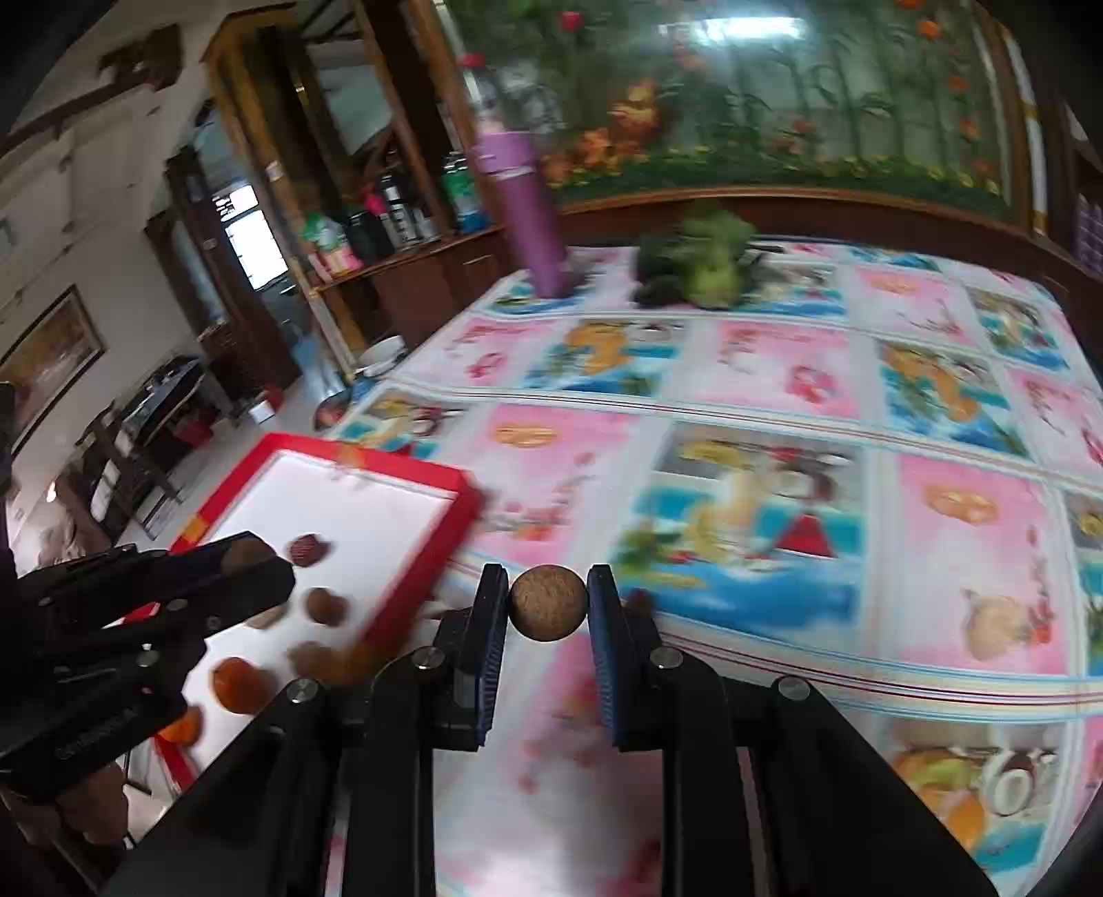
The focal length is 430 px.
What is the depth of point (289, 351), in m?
3.175
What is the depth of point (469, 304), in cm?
146.8
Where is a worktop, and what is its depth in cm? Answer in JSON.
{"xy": [793, 386], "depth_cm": 25.3}
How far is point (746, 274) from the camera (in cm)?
35.1
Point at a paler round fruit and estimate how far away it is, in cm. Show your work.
Pixel: (549, 602)
Opposite edges: (548, 564), (548, 642)
Size in the image = 642 - 564 = 78 px
Real size ~ 2.1 cm
Distance = focal length * real size / size in the image = 430 * 2.1 / 78 = 11.6 cm
